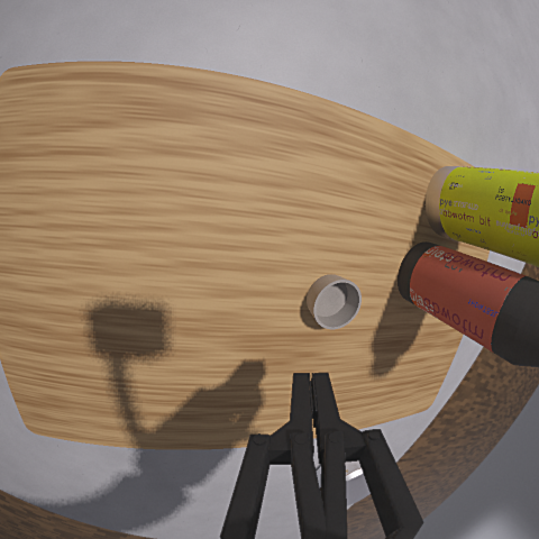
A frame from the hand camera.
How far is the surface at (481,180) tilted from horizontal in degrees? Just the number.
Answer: 90
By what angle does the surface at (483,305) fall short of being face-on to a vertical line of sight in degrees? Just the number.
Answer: 90
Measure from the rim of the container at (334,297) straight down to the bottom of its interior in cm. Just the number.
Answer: 1.4
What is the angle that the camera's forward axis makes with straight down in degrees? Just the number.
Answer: 23
